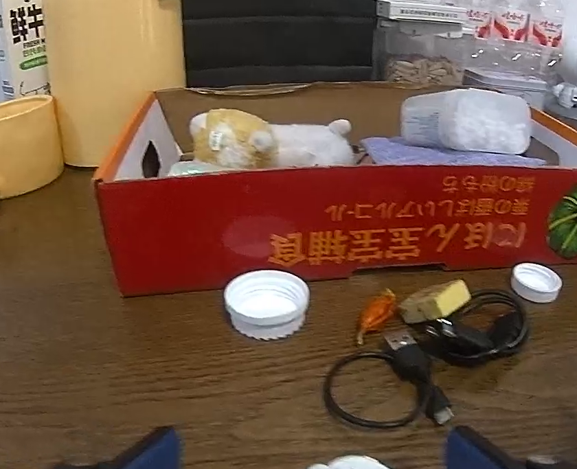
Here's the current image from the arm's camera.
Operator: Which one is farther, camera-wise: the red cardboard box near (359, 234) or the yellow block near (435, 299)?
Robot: Looks like the red cardboard box.
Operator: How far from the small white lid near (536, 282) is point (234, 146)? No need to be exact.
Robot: That's roughly 20 centimetres.
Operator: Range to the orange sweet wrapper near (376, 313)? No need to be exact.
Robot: Its depth is about 25 centimetres.
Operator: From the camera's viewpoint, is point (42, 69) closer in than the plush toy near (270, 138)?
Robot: no
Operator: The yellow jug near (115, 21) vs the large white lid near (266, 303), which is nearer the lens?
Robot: Pretty sure it's the large white lid.
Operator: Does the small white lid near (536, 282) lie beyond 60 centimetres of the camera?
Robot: no
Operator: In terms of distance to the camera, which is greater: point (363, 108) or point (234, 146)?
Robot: It's point (363, 108).
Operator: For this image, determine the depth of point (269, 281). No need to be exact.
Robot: The depth is 26 centimetres.
